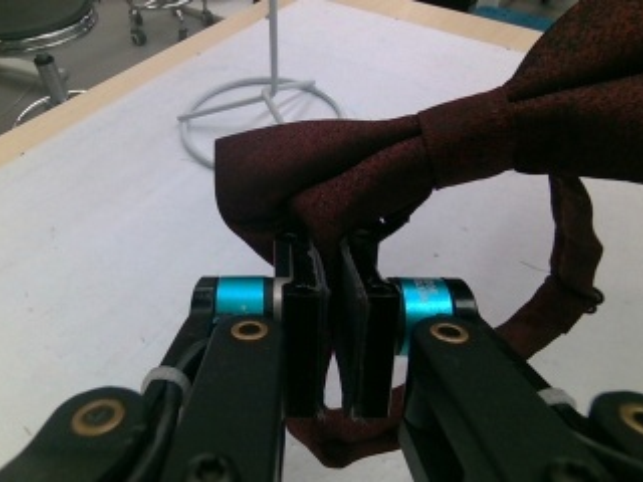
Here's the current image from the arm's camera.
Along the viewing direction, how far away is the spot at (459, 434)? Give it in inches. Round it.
About 2 inches
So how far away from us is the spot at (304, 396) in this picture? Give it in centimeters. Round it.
About 8 centimeters
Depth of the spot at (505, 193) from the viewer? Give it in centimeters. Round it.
About 32 centimeters
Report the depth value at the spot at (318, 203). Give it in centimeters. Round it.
About 9 centimeters
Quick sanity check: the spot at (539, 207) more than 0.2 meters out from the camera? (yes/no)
Yes
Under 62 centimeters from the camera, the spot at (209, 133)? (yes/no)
Yes
